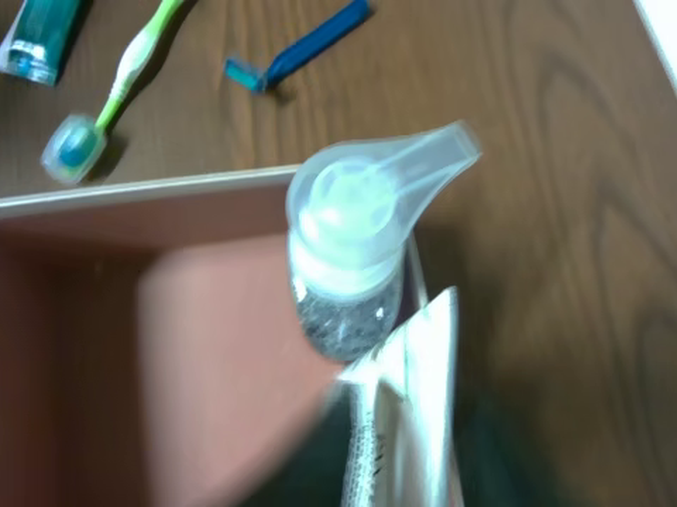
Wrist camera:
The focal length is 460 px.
<question>The green-and-white toothbrush vs. the bottle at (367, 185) — which is nearer the gripper? Reply in plain English.</question>
<answer>The closer one is the bottle.</answer>
